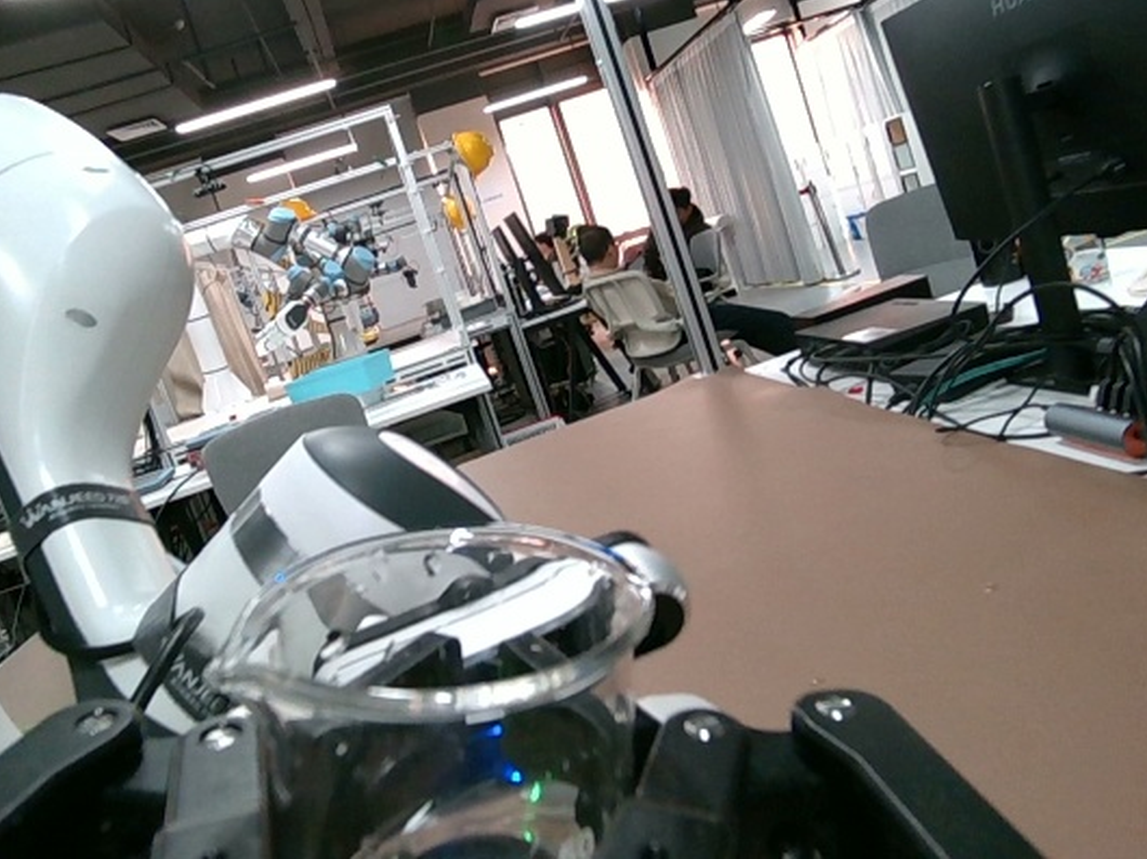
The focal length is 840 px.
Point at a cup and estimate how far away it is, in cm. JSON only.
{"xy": [433, 676], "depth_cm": 12.1}
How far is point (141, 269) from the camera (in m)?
0.404
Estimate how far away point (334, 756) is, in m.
0.106
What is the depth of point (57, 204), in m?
0.397
